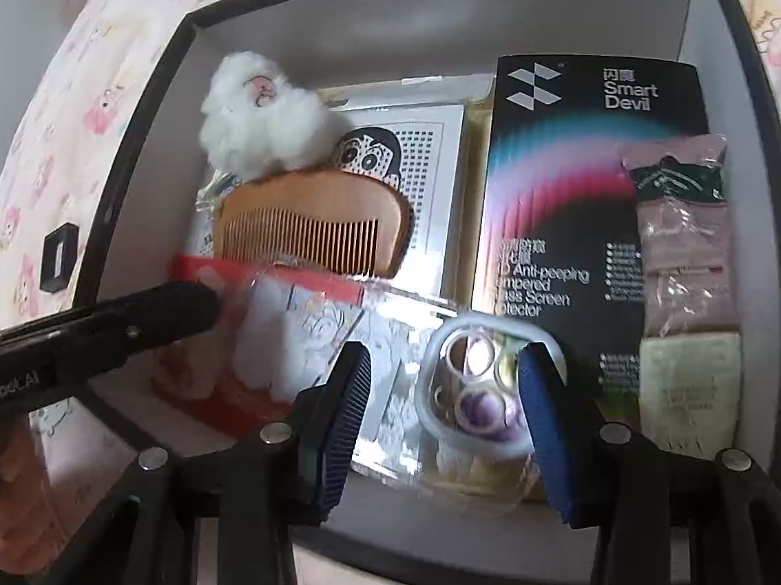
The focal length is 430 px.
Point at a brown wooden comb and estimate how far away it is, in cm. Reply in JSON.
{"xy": [345, 222], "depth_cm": 18.6}
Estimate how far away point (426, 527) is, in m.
0.118
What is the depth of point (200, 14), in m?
0.210
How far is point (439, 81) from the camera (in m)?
0.229
